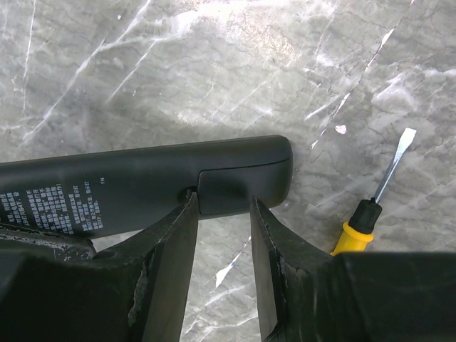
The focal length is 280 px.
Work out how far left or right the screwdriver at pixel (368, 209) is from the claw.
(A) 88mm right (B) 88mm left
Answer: A
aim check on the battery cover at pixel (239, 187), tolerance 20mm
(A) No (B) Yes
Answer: B
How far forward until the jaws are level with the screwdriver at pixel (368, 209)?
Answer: 10mm
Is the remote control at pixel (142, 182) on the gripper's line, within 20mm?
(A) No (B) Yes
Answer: A
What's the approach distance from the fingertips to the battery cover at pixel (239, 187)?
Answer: 11mm
